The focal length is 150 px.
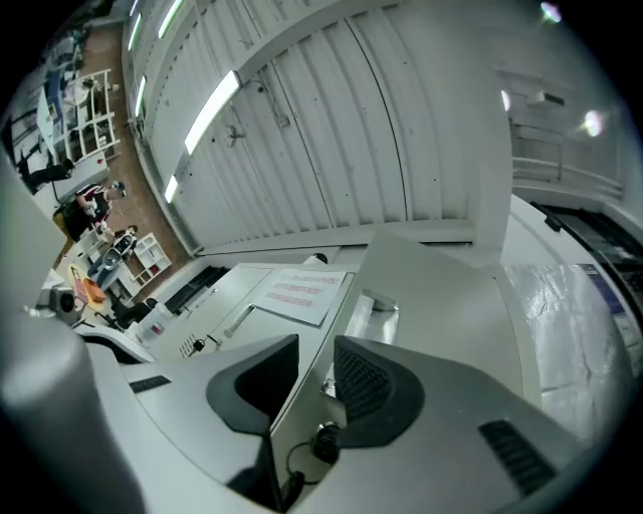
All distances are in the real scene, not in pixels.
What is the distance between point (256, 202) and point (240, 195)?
12.46 inches

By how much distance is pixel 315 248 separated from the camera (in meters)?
1.553

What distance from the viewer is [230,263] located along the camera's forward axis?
2757 mm

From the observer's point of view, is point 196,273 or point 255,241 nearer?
point 255,241

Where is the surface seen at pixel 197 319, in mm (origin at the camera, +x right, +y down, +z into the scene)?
(-381, 184, 389)

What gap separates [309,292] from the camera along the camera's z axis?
0.339m

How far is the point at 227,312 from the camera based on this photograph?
374mm

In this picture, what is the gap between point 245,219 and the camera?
2.181m

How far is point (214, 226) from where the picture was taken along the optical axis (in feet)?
9.155

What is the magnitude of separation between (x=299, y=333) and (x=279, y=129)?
1.692 m

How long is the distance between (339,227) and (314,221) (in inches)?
11.15

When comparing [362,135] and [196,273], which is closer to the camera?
[362,135]

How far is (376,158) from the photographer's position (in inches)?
40.18

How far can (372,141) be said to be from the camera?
3.125 feet

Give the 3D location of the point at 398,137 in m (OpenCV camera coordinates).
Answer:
(0.584, -0.911, 0.852)

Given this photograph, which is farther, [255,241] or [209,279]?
[209,279]

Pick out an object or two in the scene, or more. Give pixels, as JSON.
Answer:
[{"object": "lock", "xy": [324, 441]}, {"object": "handle", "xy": [380, 302]}]

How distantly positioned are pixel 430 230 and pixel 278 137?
159.0 centimetres
